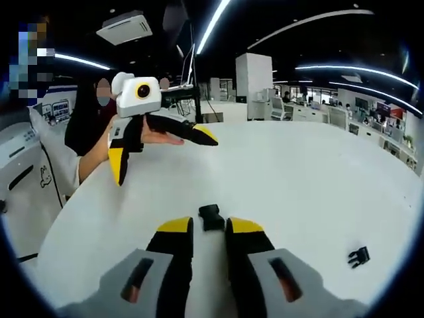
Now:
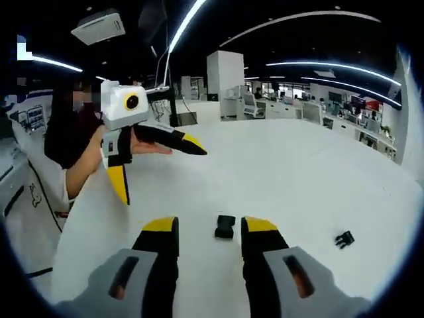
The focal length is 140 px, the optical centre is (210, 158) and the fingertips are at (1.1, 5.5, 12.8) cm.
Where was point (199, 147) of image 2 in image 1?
[210, 137]
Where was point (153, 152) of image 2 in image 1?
[164, 142]
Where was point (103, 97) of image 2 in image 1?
[116, 86]
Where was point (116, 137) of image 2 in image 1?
[125, 124]
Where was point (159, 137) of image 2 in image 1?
[171, 127]
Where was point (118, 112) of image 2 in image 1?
[129, 101]
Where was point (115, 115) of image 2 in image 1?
[126, 103]
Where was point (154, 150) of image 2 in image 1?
[166, 140]
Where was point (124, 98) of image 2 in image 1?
[135, 87]
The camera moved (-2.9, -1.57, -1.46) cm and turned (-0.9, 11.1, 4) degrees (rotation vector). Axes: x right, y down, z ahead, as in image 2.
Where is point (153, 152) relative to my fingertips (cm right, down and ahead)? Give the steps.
Match in image 1: (164, 142)
Lens distortion: too large to triangulate
Depth by eye ≈ 25.8 cm
Right of the camera ≈ -11.3 cm
Down from the camera ≈ -1.3 cm
Offset = (right, down, depth) - fingertips = (-11.3, -1.3, 25.8) - (1.1, 5.5, 12.8) = (-12.4, -6.8, 13.0) cm
Between the fingers? no
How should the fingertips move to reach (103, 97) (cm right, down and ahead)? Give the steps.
Match in image 1: (116, 86)
Lens distortion: significant, but it mostly cancels in the depth
Without the rotation = (116, 86) rotated by (0.9, -11.1, -4) degrees = (63, 79)
Shift in x = 63 - 103 = -40 px
Pixels from centre = 63 - 210 = -147 px
Depth = (focal length · move right - pixels from centre · move ahead) / shift = (140 · (-2.9) - (-147) · (-1.46)) / (-40) = (-406 - 214.62) / (-40) = -620.62 / (-40) = 15.5 cm
Right of the camera ≈ -16.8 cm
Down from the camera ≈ -9.7 cm
Offset = (right, down, depth) - fingertips = (-16.8, -9.7, 15.5) - (1.1, 5.5, 12.8) = (-17.9, -15.2, 2.7) cm
Between the fingers? no
